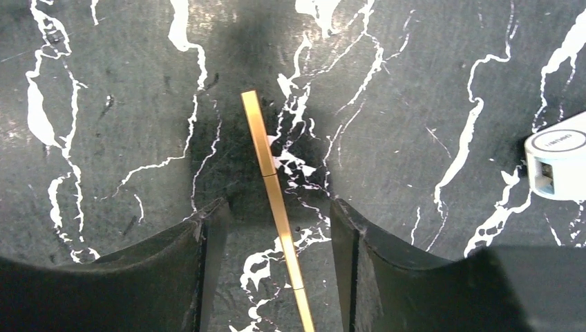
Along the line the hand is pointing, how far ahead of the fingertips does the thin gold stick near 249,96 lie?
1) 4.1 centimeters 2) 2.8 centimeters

2)

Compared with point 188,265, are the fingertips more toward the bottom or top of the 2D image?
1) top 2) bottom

1)

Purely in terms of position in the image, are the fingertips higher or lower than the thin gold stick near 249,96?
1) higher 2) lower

2)

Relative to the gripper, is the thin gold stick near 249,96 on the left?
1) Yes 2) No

1)

